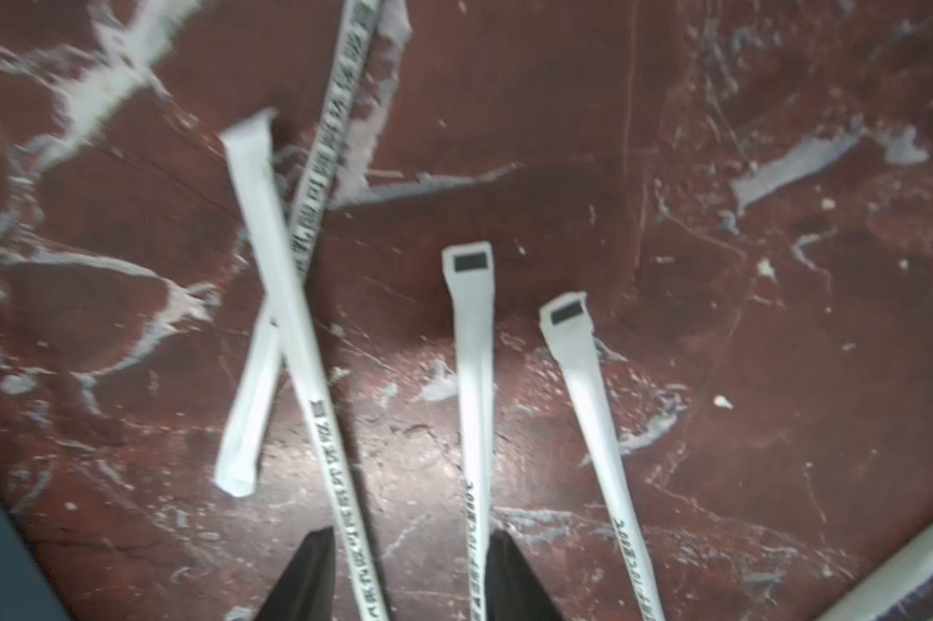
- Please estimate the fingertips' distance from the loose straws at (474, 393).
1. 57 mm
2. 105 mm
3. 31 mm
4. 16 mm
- 1. 57 mm
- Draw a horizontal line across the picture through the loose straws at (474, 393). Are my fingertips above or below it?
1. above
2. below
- 2. below
